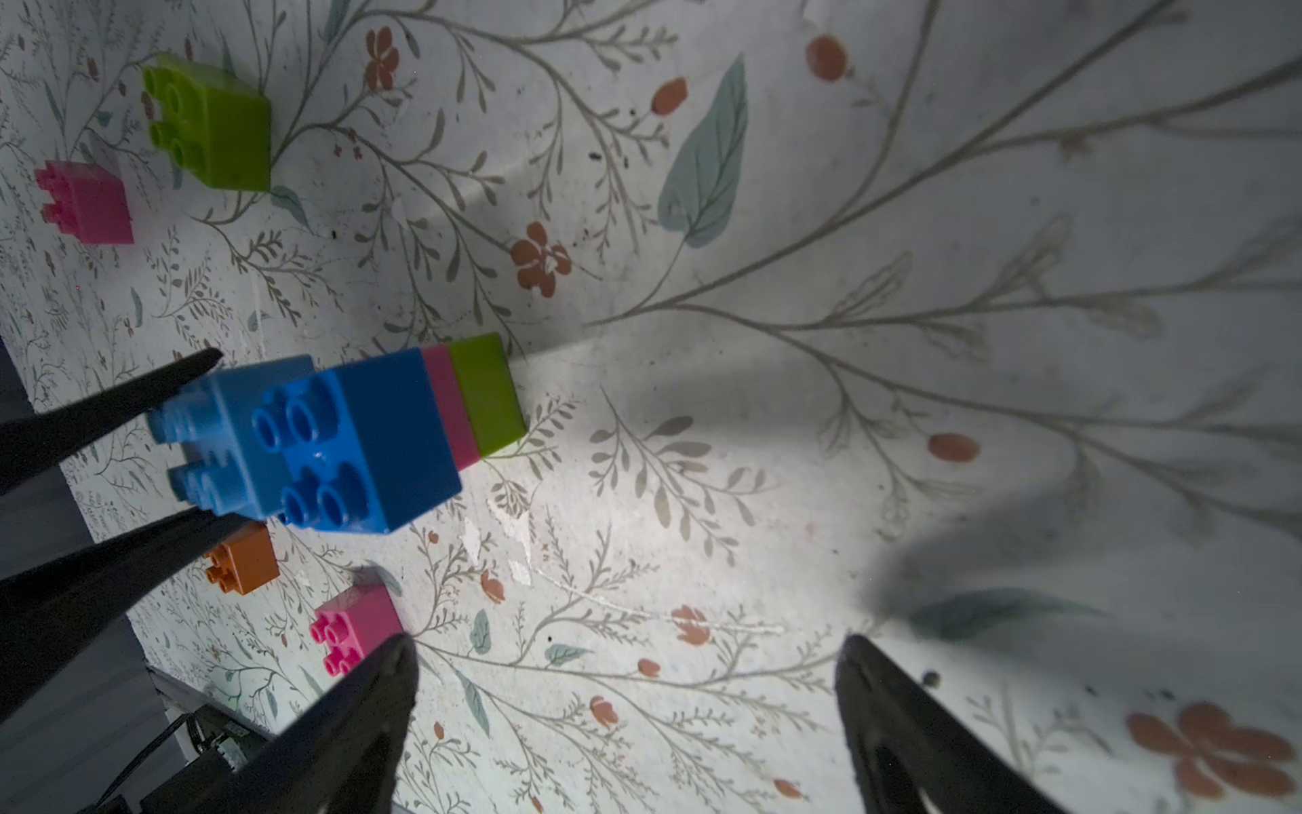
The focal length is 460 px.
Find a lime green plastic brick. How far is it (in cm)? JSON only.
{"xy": [214, 128], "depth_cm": 15.5}
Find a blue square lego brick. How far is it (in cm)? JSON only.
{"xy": [232, 479], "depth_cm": 10.1}
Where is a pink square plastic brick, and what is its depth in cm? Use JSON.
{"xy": [354, 623], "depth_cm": 20.1}
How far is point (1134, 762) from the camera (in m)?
0.087
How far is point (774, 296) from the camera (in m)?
0.098
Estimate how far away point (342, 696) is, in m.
0.076
